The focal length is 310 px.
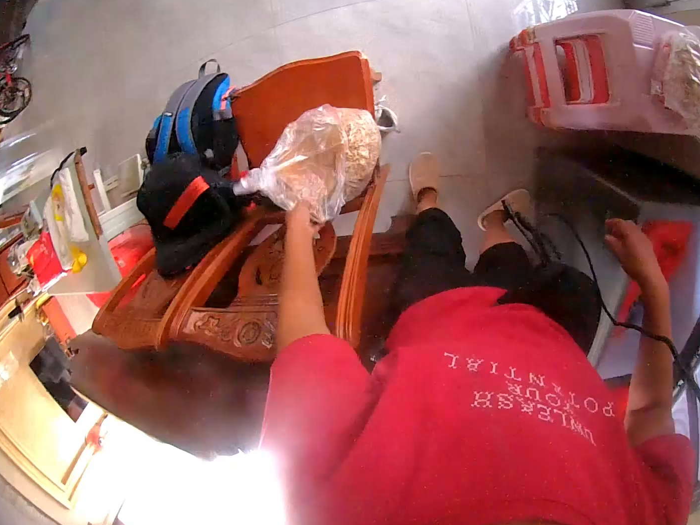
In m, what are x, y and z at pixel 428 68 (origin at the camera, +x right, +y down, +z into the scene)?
(0.290, -0.773, 1.020)

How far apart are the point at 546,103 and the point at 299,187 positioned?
0.817 metres

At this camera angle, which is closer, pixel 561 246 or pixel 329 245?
pixel 561 246

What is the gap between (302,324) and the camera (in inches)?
15.16

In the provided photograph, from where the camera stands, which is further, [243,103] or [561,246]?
[243,103]

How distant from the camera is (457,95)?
41.22 inches

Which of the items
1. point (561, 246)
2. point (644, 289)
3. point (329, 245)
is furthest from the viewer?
point (329, 245)

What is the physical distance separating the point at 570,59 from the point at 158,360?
124.5cm

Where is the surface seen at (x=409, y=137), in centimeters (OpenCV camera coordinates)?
(23.8, -52.4, 119.8)

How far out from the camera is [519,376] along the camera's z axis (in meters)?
0.226

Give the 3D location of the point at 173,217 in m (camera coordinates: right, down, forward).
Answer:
(-0.583, -0.146, 0.883)

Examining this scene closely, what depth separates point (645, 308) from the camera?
0.992 feet

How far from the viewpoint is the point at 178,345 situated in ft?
1.881

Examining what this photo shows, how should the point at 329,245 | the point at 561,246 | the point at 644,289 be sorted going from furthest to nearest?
the point at 329,245, the point at 561,246, the point at 644,289

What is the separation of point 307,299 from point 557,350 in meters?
0.329

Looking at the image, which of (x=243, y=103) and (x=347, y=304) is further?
(x=243, y=103)

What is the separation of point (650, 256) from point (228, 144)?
1.072m

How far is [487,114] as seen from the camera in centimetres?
101.8

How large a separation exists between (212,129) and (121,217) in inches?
24.57

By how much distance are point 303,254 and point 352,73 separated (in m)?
0.528

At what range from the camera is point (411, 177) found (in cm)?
123.3

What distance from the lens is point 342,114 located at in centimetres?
68.9

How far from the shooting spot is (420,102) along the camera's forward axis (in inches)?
44.09
